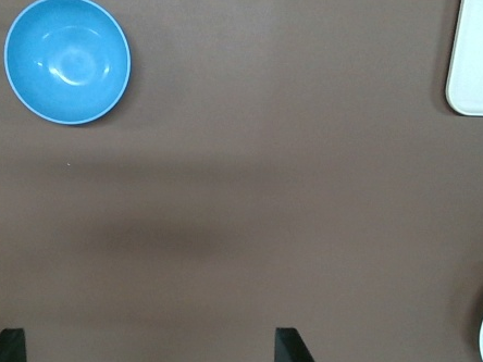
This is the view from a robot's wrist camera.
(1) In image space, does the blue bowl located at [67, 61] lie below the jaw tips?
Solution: No
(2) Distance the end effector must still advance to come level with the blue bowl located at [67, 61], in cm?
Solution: 34.5 cm
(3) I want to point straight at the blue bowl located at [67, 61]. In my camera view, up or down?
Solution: Up
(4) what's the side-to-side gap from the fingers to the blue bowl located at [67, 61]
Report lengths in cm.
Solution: Left: 12.0 cm
